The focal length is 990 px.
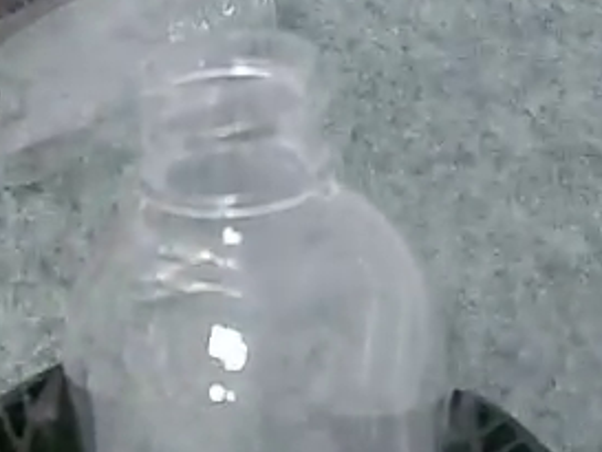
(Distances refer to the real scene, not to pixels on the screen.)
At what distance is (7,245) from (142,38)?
82 mm

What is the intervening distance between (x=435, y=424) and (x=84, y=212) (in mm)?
163

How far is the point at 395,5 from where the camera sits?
33.7 centimetres

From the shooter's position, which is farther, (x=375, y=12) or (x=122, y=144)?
(x=375, y=12)

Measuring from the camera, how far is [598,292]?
0.305 meters

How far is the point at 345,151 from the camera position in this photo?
0.303 metres

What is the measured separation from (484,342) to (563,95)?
0.100 metres

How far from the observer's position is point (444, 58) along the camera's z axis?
33.2cm

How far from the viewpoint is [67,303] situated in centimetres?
25.4

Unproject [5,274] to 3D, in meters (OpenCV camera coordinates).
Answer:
(-0.077, 0.013, 0.253)

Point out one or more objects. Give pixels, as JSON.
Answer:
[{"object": "clear bottle", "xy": [248, 256]}]

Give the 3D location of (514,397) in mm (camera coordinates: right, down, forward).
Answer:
(59, 47, 280)

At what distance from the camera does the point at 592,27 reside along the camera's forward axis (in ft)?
1.178

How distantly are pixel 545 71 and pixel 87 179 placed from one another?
6.39 inches

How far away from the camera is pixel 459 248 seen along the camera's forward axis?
0.298m

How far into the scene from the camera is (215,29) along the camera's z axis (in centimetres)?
31.1
